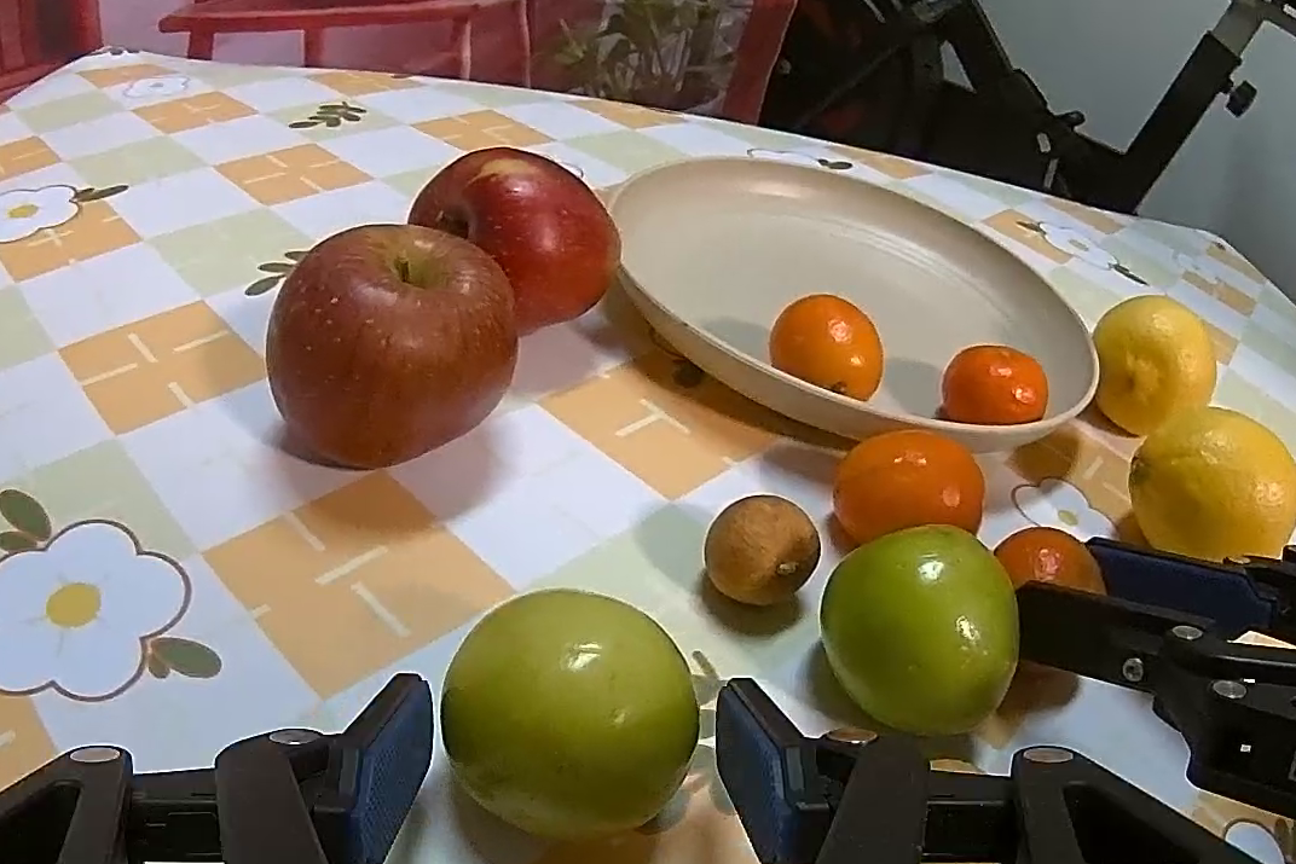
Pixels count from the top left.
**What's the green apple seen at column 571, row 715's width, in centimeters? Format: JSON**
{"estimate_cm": 4.3}

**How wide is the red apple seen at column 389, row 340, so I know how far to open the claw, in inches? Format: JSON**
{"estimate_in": 2.5}

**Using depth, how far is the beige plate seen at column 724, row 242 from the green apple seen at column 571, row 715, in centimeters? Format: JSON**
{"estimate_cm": 26.9}

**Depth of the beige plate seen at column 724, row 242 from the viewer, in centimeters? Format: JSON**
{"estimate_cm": 36.2}

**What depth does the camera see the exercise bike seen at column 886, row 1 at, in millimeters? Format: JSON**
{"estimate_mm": 1211}

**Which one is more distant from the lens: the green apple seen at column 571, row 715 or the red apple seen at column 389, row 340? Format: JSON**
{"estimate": "red apple"}

